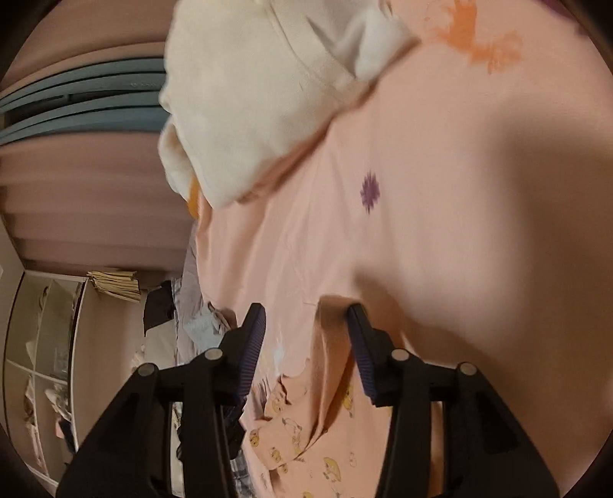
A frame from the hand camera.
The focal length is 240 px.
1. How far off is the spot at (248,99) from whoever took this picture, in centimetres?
around 15.5 cm
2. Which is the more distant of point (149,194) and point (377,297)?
point (149,194)
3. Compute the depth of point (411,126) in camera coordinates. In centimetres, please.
around 10.9 cm
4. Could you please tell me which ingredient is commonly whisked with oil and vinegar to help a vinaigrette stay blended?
Mustard
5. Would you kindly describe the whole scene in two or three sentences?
A black two-fingered gripper reaches over a peach-coloured cloth surface, where a piece of peach fabric with a yellow pattern is bunched up near its fingers. A cream cloth item lies further along the surface. In the background there are shelves holding various items and a pinkish curtain-like backdrop.
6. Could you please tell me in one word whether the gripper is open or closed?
Open
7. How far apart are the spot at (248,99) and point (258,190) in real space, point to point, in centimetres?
around 15.2 cm
